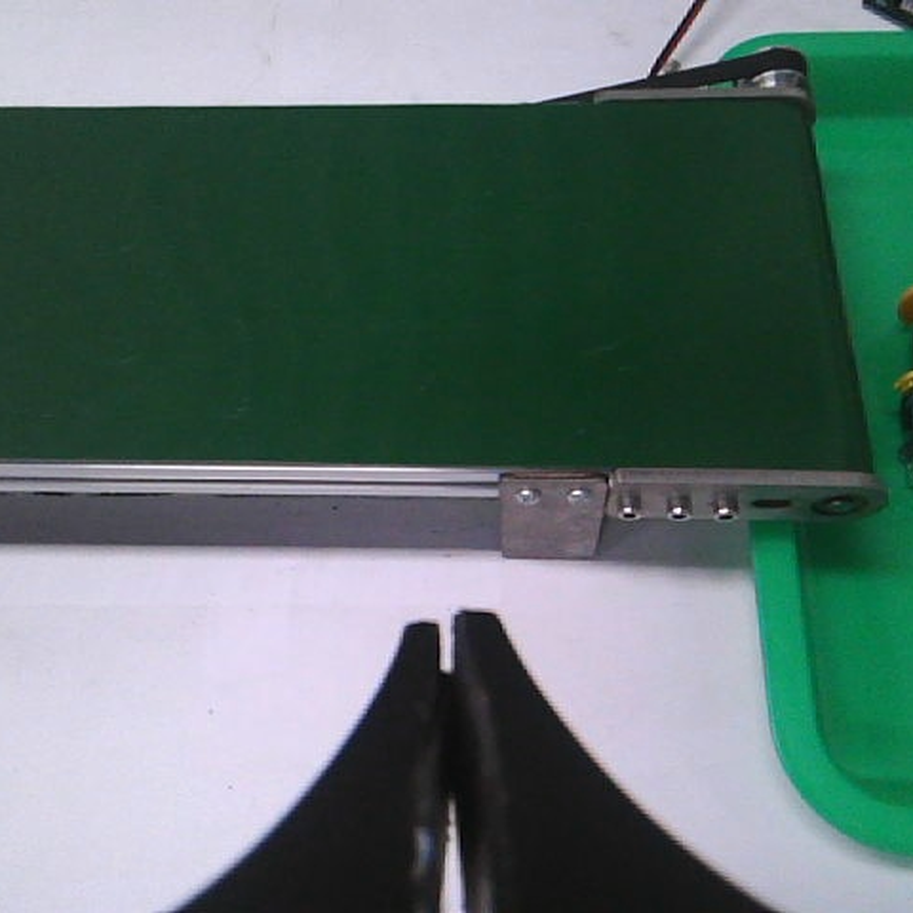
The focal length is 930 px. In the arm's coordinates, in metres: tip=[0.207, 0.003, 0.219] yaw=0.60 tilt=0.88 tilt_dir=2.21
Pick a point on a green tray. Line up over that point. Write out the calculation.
Green tray: pixel (910, 619)
Spot straight below the gripper: (497, 863)
Gap right in the picture ≈ 0.144 m
Gap up in the picture ≈ 0.074 m
Picture right, in the arm's axes = (cos(yaw), sin(yaw)) = (cos(0.60), sin(0.60)) = (0.825, 0.565)
Picture up, in the arm's axes = (-sin(yaw), cos(yaw)) = (-0.565, 0.825)
Move = gap right * picture right + gap up * picture up = 0.144 * (0.825, 0.565) + 0.074 * (-0.565, 0.825) = (0.077, 0.142) m
Goal = tip + move = (0.207, 0.003) + (0.077, 0.142) = (0.284, 0.145) m
Distance to move = sqrt(0.077^2 + 0.142^2) = 0.162 m
Lined up already (within 0.02 m)? 0.162 >= 0.02, so no
